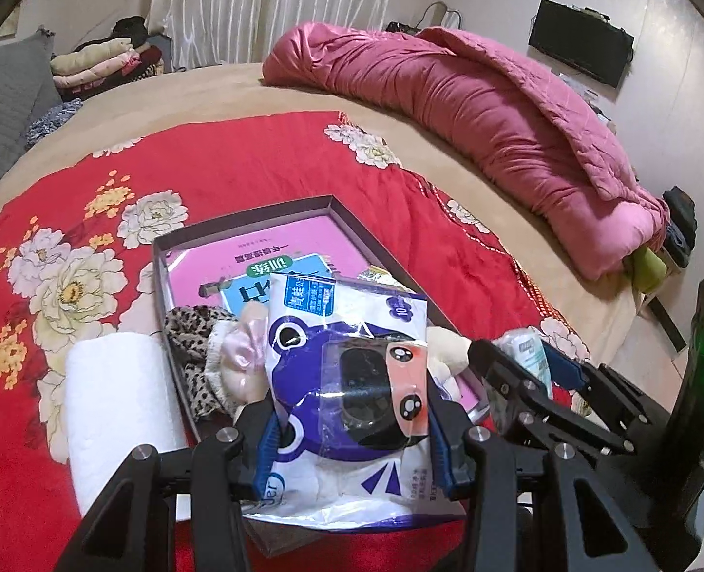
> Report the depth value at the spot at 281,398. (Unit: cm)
~8.9 cm
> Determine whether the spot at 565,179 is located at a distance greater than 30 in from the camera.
no
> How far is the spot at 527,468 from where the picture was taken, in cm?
~5.9 cm
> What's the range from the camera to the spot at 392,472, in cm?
~8.1 cm
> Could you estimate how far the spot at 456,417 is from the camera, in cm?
~8.3 cm
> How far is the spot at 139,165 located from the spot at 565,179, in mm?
~784 mm
